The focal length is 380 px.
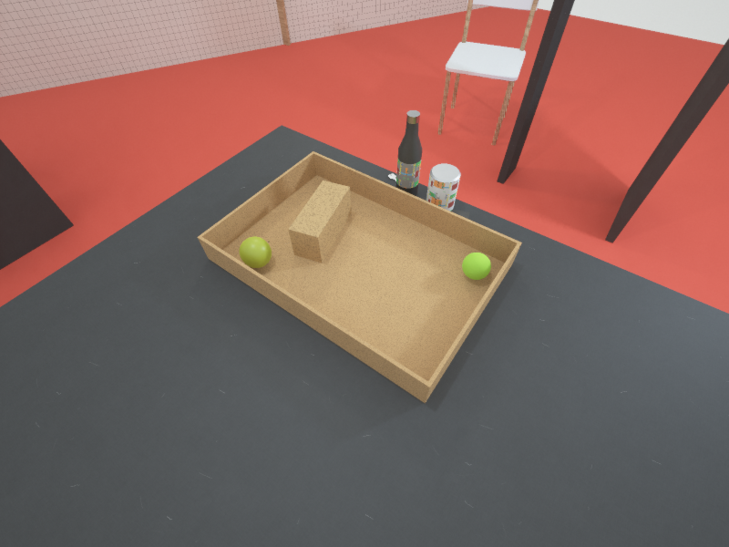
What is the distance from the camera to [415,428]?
666 mm

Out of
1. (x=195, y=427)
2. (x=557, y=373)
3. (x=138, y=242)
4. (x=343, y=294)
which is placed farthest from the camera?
(x=138, y=242)

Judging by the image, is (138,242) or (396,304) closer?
(396,304)

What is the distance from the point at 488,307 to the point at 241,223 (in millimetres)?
618

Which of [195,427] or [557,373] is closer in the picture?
[195,427]

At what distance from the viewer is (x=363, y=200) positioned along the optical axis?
1.03 metres

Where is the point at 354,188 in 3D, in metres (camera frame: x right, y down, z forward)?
(-0.029, -0.233, 1.043)

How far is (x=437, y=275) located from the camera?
2.852ft

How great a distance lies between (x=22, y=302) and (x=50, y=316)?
9.2cm

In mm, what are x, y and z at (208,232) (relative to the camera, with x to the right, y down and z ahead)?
(-356, -95, 868)

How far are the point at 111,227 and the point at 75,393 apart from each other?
1787 millimetres

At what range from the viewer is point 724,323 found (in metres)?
0.78

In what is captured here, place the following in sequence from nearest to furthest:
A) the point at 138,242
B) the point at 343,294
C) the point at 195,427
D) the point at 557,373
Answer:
the point at 195,427, the point at 557,373, the point at 343,294, the point at 138,242

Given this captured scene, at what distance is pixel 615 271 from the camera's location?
87.2 cm

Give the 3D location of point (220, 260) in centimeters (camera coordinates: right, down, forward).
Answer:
(-32.6, -3.0, 86.5)

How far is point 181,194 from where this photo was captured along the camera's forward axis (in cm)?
106.6

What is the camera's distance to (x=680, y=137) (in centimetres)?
155.6

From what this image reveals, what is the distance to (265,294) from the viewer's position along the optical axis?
83.1cm

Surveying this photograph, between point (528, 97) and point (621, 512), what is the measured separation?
1895 millimetres

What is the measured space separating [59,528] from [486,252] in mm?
931

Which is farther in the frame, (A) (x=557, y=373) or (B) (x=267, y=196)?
(B) (x=267, y=196)

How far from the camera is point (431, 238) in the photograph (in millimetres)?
942

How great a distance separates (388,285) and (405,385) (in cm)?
23.9
